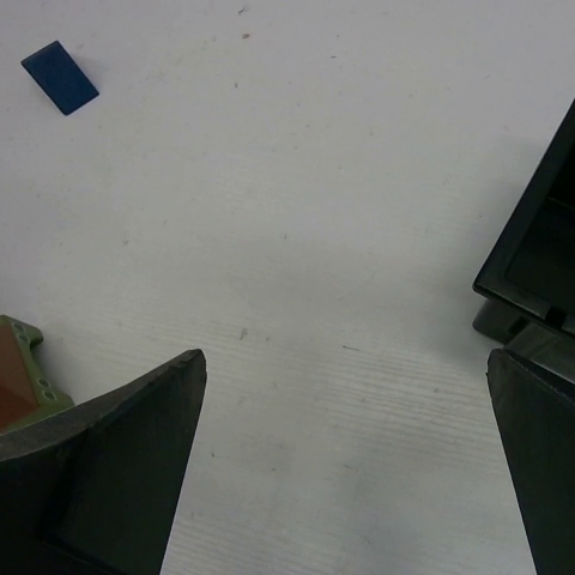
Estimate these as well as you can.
What's the actual width across the blue block?
Around 0.029 m, I'd say.

